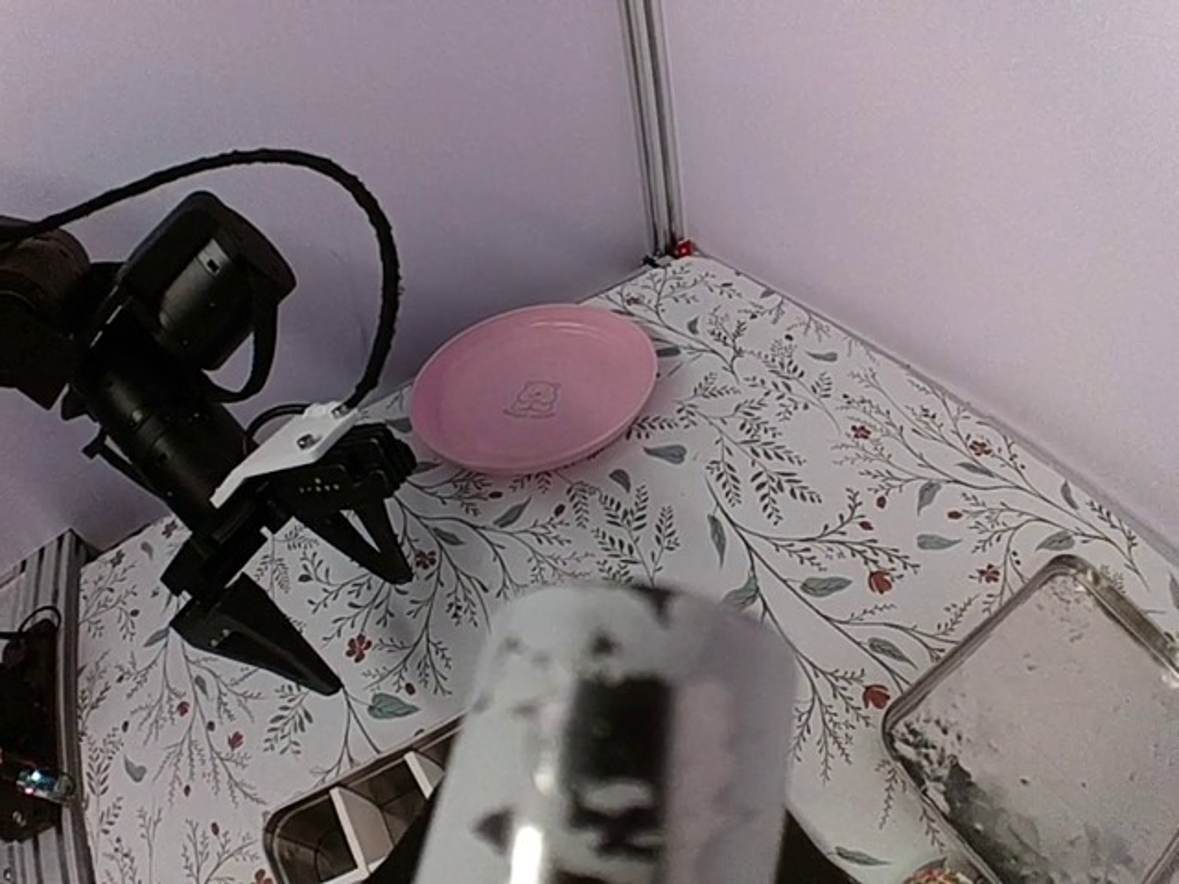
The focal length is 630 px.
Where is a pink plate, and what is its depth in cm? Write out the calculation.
Pixel: (538, 385)
Edges: (414, 429), (652, 350)
Size in the image = √((652 − 414)² + (429 − 350)²) = 251 px
Actual size ≈ 19.6 cm
Depth = focal length × actual size / size in the image = 630 × 19.6 / 251 = 49.2 cm
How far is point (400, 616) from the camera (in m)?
0.376
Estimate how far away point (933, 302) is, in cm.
43.6
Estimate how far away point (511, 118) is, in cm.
53.3
